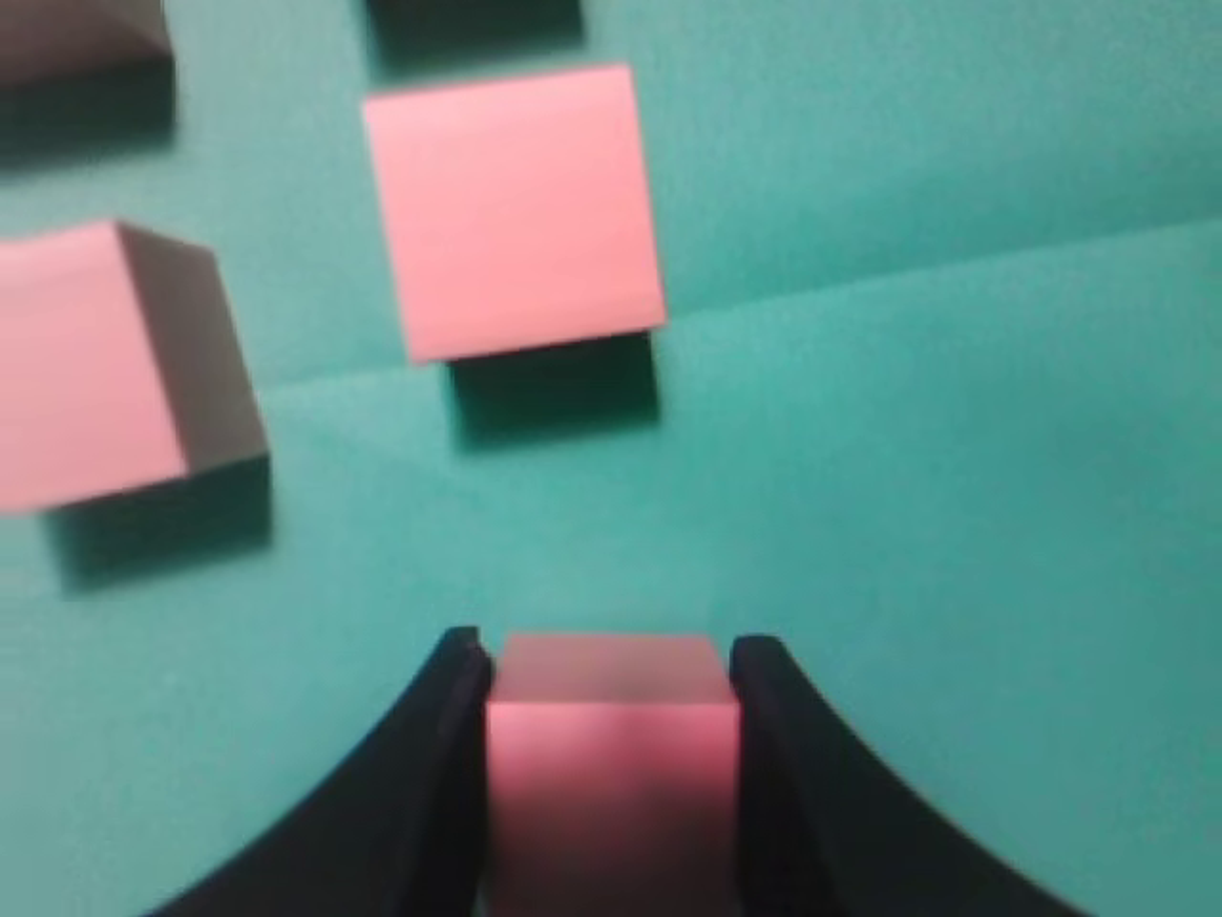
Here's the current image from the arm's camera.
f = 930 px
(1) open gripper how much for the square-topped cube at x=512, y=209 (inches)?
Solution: 1.2in
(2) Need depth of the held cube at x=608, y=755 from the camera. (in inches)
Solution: 4.2in
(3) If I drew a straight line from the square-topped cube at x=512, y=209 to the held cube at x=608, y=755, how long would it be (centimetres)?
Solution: 6.3cm
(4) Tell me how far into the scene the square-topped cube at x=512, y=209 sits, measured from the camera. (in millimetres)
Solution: 105mm
